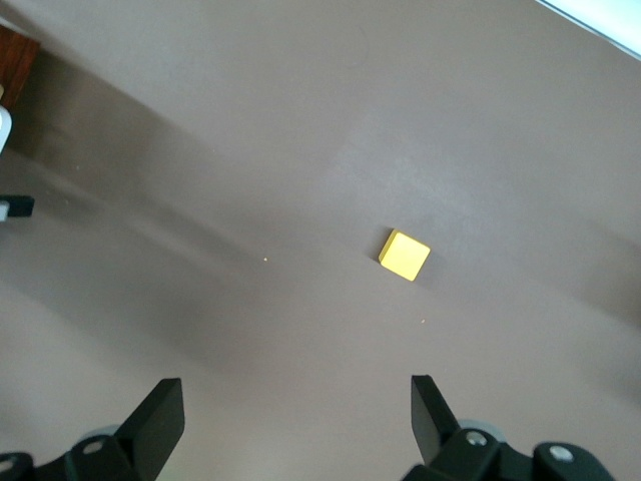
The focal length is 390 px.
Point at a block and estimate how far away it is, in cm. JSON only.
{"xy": [404, 255], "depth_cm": 50.8}
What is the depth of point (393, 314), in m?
0.560
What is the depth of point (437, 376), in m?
0.566
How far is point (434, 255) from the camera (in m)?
0.546
